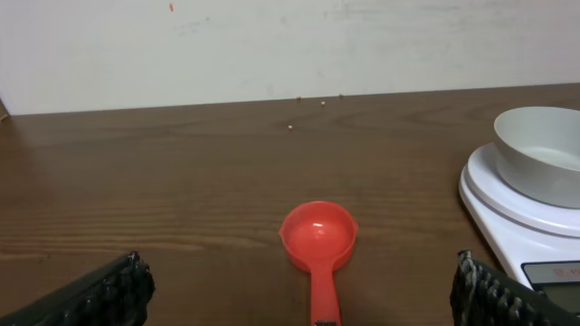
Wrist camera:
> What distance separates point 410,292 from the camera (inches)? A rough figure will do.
10 in
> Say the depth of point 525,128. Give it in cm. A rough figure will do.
33 cm
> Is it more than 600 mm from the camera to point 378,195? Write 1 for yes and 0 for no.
0
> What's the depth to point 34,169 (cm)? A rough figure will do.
47 cm
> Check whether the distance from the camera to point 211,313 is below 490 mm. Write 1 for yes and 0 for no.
1
